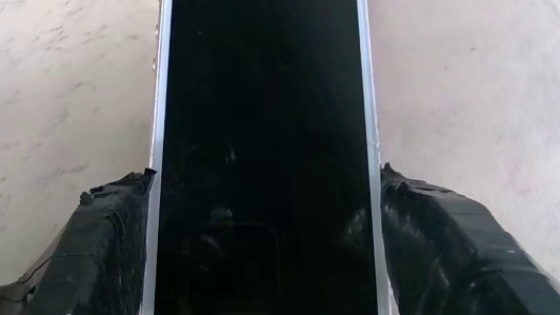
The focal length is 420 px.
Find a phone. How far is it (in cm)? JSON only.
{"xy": [265, 311], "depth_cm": 9.0}
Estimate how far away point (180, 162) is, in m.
0.099
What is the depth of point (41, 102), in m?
0.112
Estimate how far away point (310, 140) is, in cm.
10.0
